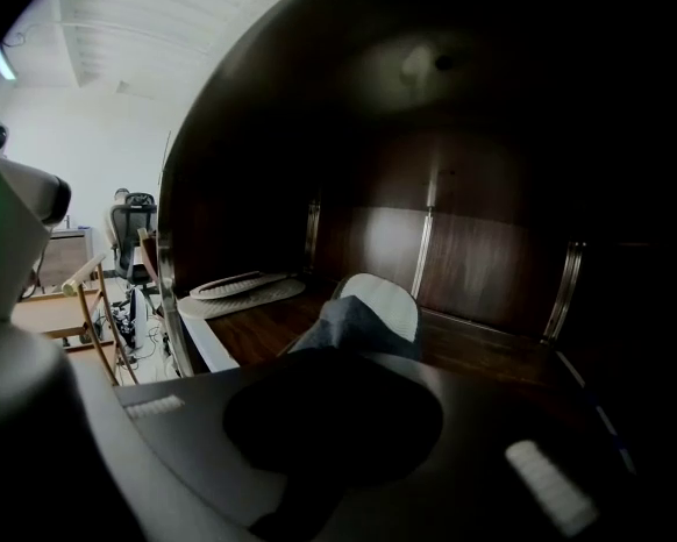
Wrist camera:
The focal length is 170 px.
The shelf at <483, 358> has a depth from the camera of 21.0 cm.
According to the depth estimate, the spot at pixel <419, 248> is 39.2 cm from the camera.
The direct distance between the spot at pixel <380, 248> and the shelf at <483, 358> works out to 33.2 cm.
